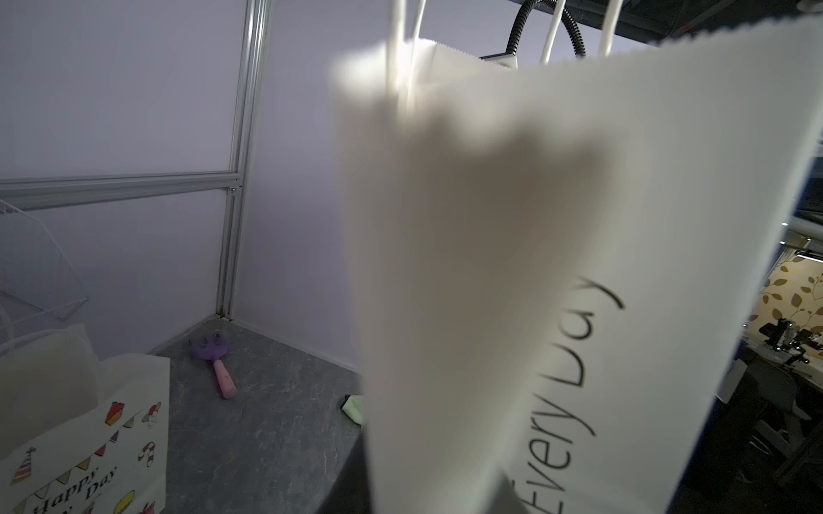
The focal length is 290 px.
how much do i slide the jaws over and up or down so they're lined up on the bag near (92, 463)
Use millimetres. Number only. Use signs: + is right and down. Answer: (-349, 242)
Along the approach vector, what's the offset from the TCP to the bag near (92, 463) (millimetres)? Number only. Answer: 120
